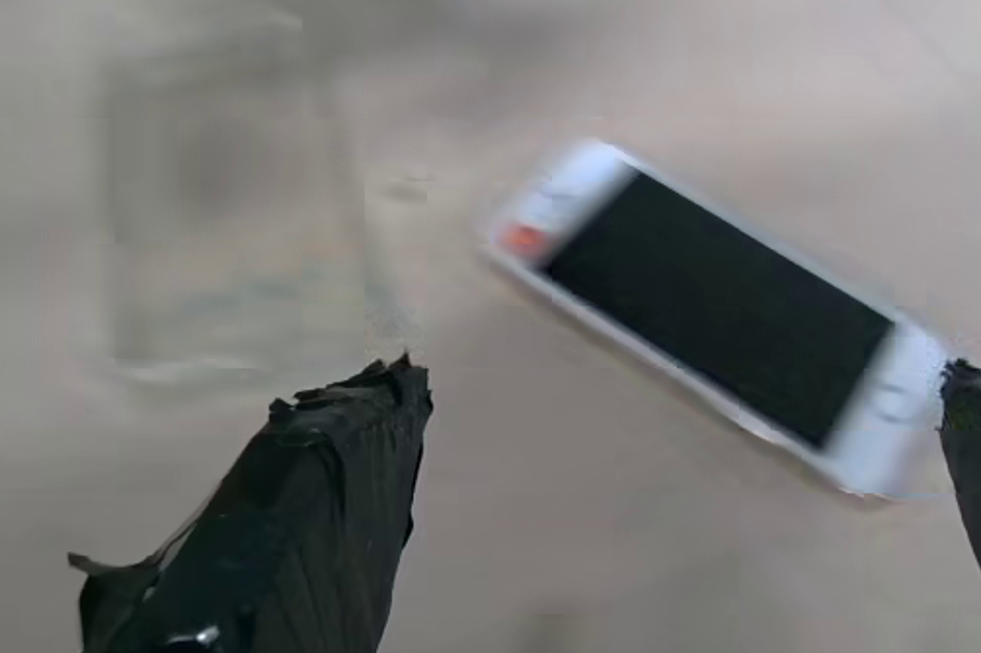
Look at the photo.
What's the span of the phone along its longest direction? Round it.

approximately 5 inches

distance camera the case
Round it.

approximately 8 inches

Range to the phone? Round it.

approximately 8 inches

